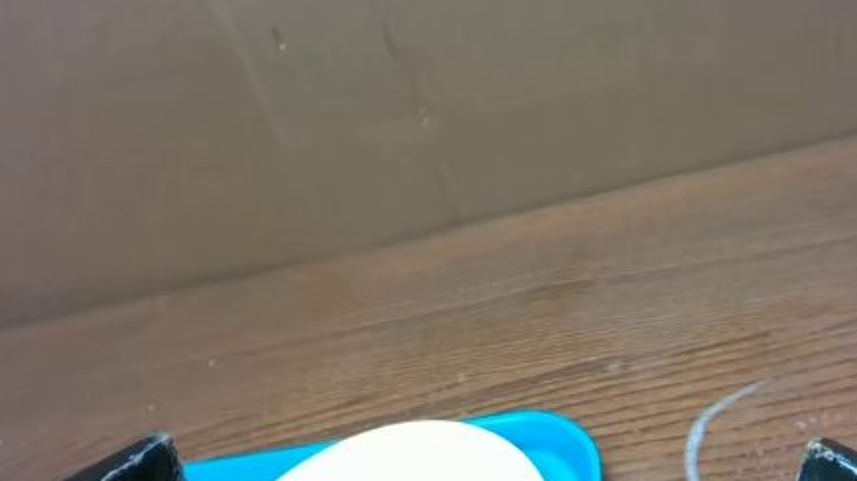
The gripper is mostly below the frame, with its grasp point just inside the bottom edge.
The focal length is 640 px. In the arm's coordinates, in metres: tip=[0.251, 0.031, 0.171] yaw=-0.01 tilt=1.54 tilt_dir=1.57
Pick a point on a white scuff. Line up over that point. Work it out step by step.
White scuff: at (694, 450)
Spot straight below the gripper: below the image
Error right in the image ≈ 0.049 m
Error up in the image ≈ 0.165 m
Image right, in the arm's axes = (cos(yaw), sin(yaw)) = (cos(-0.01), sin(-0.01)) = (1.000, -0.010)
Image up, in the arm's axes = (-sin(yaw), cos(yaw)) = (0.010, 1.000)
Move = error right · image right + error up · image up = 0.049 · (1.000, -0.010) + 0.165 · (0.010, 1.000) = (0.051, 0.165) m
New position = tip + move = (0.251, 0.031) + (0.051, 0.165) = (0.302, 0.196) m
Distance to move = √(0.051² + 0.165²) = 0.173 m
Lined up already (within 0.02 m)? 0.173 ≥ 0.02, so no
